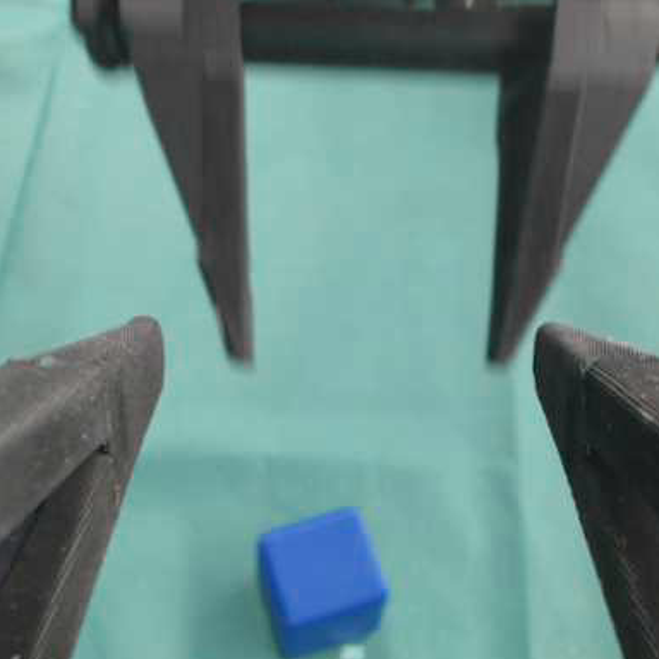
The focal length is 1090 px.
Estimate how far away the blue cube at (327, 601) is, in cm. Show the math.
Actual size ≈ 5.0 cm
Edge pixels: (304, 523), (340, 644)
Size in pixels = √((340 − 304)² + (644 − 523)²) = 126 px
Distance = focal length × actual size ÷ size in pixels = 1090 × 5.0 ÷ 126 = 43.3 cm
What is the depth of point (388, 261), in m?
0.53
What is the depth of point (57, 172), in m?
0.55
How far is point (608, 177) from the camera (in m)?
0.57
